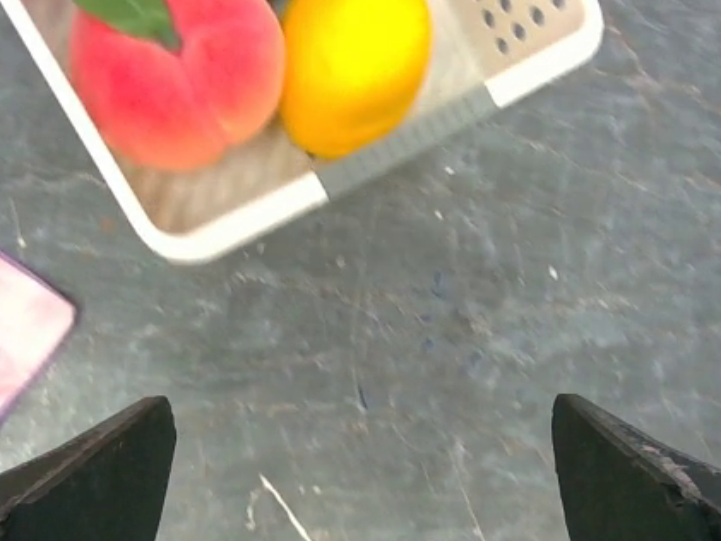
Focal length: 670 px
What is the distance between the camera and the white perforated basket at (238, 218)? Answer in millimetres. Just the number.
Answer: 236
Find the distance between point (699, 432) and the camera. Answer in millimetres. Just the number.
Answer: 379
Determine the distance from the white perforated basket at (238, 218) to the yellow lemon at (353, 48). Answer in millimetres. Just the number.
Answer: 92
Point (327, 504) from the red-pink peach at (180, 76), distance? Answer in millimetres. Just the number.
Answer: 202
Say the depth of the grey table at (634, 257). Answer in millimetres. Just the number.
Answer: 378
